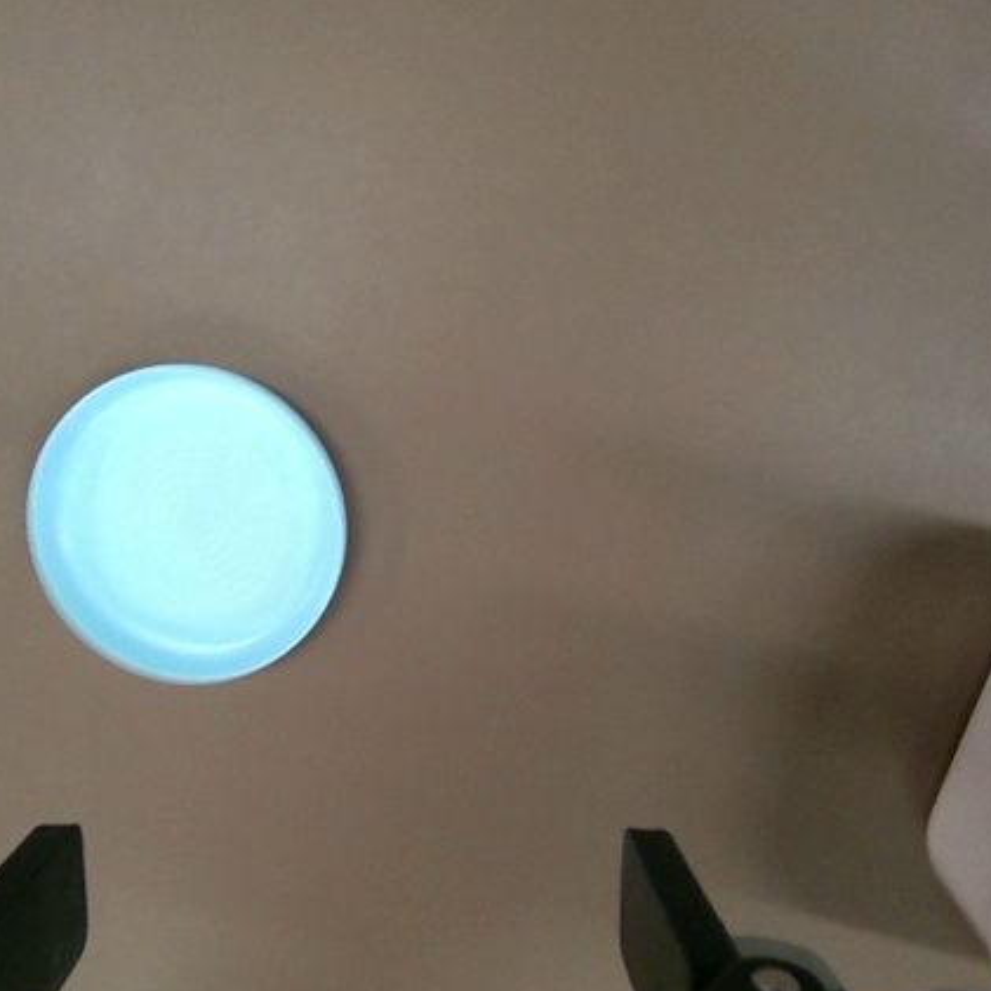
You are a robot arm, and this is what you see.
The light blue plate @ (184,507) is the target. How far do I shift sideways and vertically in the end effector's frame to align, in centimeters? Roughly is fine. left: 12cm, up: 5cm
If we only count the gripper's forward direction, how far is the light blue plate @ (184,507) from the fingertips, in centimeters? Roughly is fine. approximately 38cm
